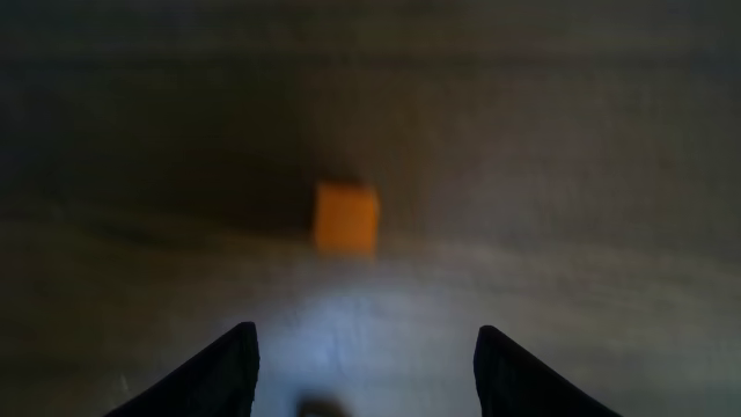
[INFO] gripper opening for the small orange cube at (345, 220): 2.8 cm.
[INFO] the small orange cube at (345, 220) z distance from camera: 16.6 cm.
